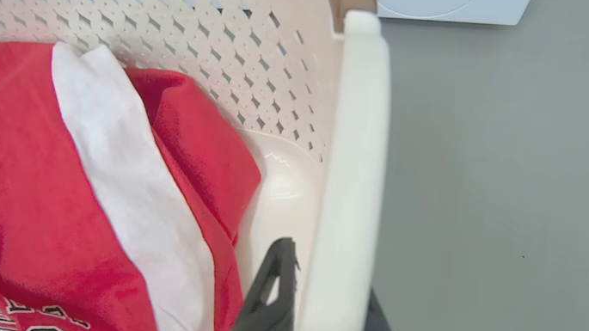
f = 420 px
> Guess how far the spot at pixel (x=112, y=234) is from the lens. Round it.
around 17 cm
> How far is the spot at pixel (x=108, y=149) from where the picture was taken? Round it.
around 18 cm
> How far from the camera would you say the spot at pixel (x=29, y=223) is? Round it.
around 18 cm
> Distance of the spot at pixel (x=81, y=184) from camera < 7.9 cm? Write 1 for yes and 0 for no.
0
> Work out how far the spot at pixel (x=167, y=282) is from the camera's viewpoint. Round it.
around 17 cm
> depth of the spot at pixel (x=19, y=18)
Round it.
around 20 cm
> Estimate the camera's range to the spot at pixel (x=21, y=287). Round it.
around 19 cm
